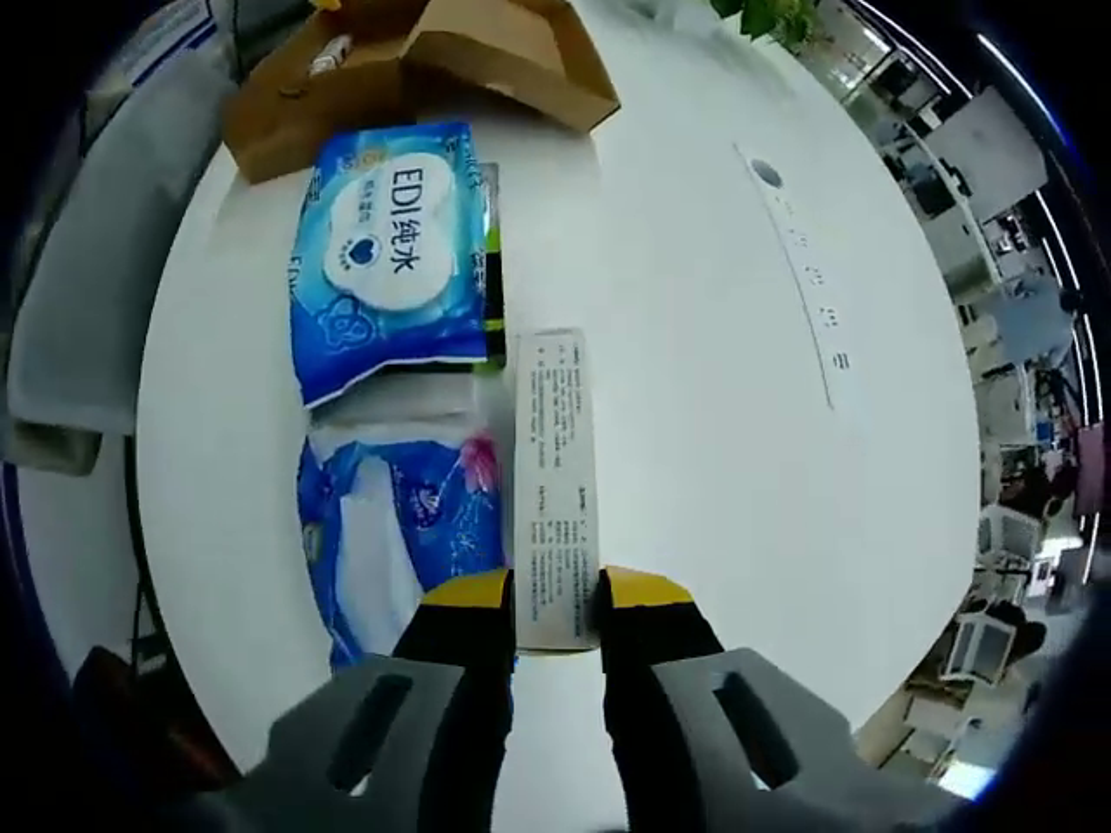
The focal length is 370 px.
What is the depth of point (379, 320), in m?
0.162
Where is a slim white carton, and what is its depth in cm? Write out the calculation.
Pixel: (556, 469)
Endpoints: (514, 491), (596, 491)
Size in the image = 596 - 514 = 82 px
Actual size ~ 2.7 cm
Depth = focal length * actual size / size in the image = 370 * 2.7 / 82 = 12.2 cm
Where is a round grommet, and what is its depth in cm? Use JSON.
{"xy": [766, 174], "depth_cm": 28.2}
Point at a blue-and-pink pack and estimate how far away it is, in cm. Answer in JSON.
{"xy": [407, 523], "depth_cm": 12.6}
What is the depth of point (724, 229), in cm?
25.0
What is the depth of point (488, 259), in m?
0.204
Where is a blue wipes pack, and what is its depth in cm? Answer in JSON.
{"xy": [396, 261], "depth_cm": 16.3}
